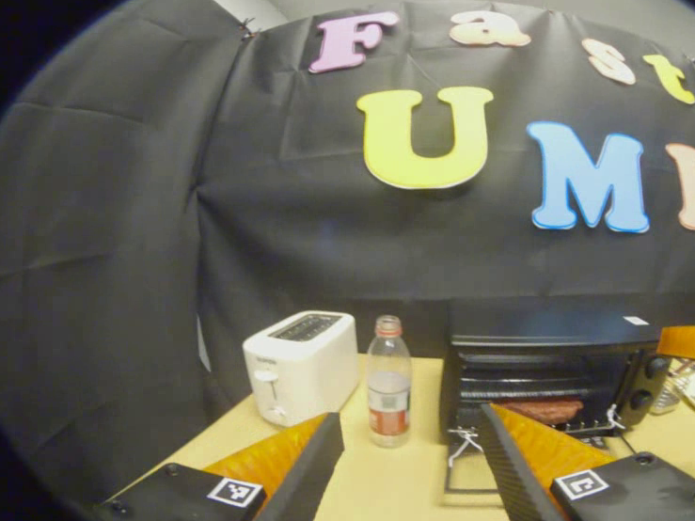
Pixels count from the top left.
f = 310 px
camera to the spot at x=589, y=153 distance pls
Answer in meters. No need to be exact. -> 0.54
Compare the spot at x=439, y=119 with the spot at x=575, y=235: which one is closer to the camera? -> spot at x=575, y=235
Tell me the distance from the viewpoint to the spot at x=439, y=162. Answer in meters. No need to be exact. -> 0.66
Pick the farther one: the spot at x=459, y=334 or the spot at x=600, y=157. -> spot at x=600, y=157
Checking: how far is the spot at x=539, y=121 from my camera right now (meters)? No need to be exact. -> 0.59
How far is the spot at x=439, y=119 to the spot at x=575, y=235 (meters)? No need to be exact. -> 0.48
